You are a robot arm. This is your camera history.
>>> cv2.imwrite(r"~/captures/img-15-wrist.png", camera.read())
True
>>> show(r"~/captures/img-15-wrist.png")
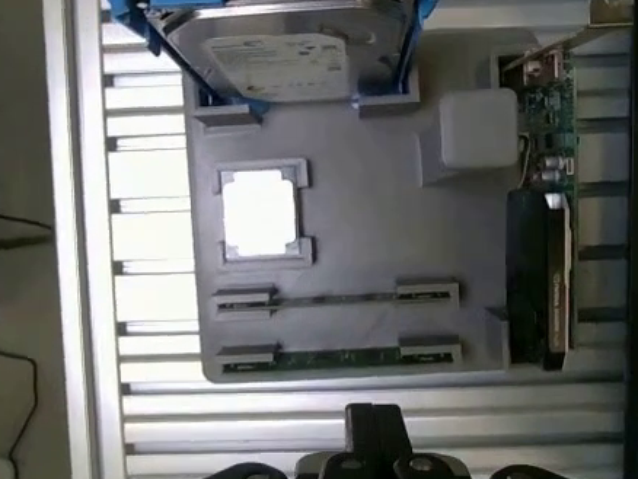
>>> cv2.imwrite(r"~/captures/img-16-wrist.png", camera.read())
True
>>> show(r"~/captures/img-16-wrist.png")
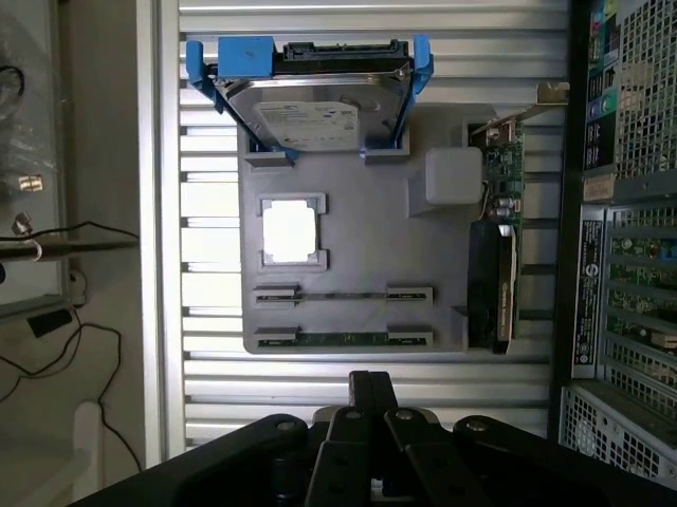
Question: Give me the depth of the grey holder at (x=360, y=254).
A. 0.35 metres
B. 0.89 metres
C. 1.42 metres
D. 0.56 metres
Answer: A.

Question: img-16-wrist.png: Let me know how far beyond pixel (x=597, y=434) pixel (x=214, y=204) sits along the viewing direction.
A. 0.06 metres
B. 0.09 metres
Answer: A.

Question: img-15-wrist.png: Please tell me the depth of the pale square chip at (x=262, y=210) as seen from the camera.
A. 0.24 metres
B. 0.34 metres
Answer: B.

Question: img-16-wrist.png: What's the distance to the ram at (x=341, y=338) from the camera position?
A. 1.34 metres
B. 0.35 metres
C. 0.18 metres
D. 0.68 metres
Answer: B.

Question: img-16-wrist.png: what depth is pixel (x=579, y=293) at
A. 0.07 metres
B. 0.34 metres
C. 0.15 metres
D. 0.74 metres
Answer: B.

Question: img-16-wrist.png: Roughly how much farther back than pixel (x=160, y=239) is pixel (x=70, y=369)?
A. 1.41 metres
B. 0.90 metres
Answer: B.

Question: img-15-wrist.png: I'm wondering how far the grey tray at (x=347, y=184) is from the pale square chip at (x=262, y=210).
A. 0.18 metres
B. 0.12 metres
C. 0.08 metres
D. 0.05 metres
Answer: D.

